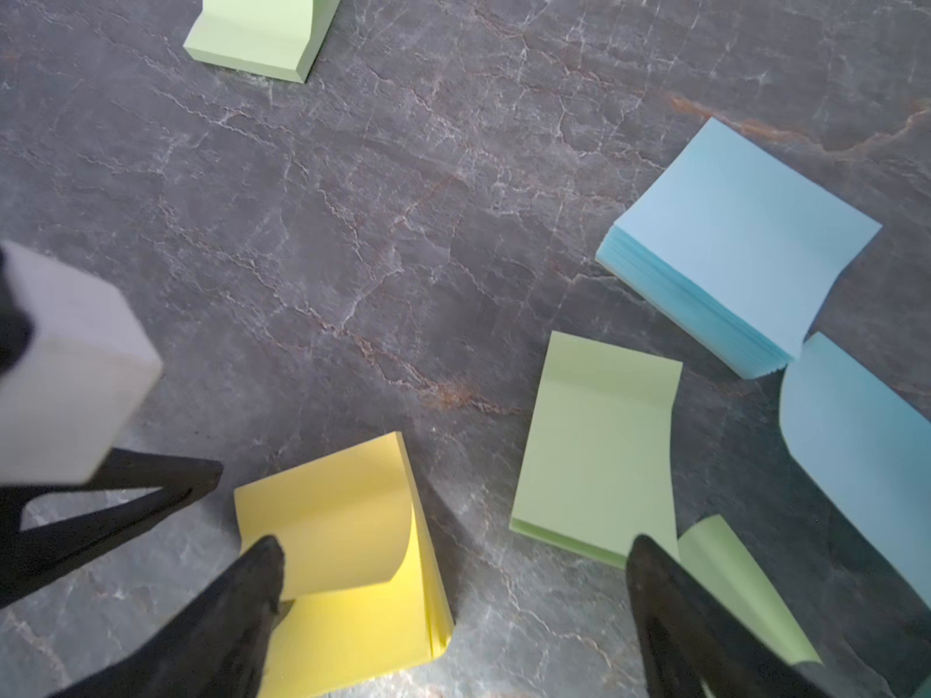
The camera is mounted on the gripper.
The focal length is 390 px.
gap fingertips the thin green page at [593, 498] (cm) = 6.2
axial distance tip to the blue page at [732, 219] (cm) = 10.4
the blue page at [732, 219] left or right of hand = right
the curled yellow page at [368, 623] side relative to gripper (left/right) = left
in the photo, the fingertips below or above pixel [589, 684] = above
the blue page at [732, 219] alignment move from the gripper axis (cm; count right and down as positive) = [11.6, -5.7]
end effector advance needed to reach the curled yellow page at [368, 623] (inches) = 1.1
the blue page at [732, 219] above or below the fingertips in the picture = above
